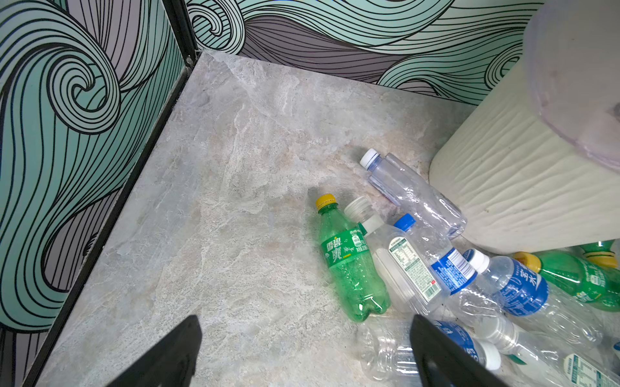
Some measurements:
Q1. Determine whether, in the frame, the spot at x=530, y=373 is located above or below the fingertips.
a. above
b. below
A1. b.

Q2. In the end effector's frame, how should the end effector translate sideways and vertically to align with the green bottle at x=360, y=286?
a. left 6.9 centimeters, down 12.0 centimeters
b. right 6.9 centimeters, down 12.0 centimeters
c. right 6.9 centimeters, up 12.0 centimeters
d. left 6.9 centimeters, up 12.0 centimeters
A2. b.

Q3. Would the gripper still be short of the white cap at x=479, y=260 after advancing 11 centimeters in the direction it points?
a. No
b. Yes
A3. b.

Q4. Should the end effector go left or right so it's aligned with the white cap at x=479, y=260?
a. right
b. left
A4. a.

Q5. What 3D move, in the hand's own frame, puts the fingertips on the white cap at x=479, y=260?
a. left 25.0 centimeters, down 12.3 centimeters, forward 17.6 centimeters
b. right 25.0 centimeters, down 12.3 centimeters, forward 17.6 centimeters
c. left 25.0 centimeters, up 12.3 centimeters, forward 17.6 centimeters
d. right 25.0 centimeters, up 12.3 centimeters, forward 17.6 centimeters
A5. b.

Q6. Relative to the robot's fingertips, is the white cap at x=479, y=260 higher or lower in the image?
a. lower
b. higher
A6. b.

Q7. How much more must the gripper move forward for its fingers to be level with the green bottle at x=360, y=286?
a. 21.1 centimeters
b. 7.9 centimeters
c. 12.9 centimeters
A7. c.

